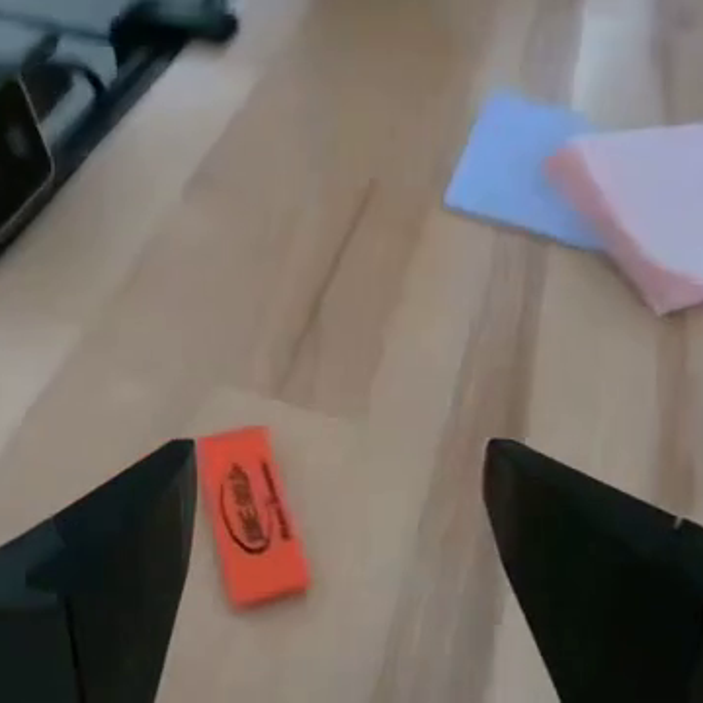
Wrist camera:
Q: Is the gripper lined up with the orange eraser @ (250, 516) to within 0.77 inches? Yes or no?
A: No.
